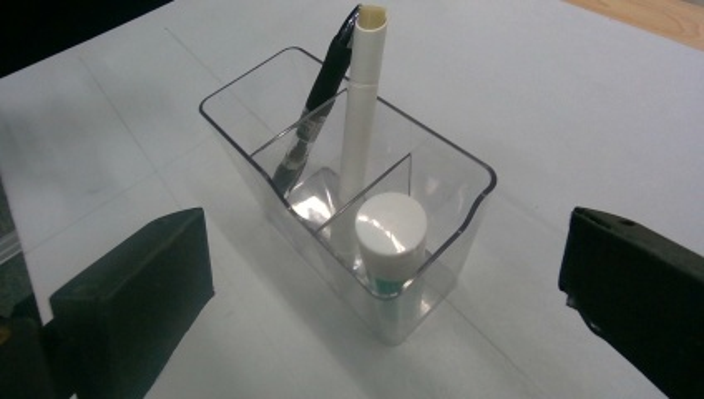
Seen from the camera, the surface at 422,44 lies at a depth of 338 millimeters.
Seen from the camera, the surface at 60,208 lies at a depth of 282 millimeters.
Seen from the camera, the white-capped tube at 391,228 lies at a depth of 125 millimeters.
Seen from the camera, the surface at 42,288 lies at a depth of 245 millimeters.
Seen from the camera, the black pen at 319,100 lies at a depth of 175 millimeters.
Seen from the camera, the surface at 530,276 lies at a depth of 209 millimeters.
